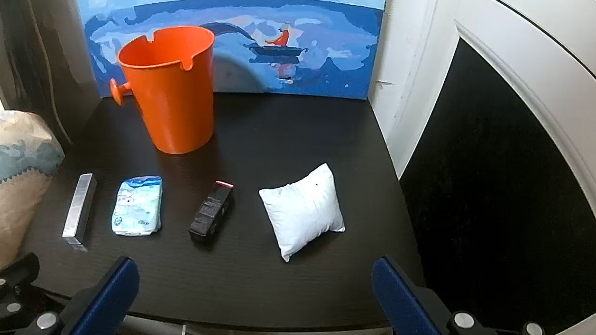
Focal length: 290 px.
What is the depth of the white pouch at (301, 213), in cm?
29.4
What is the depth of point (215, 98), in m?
0.481
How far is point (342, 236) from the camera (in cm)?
31.3
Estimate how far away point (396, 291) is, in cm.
8.7
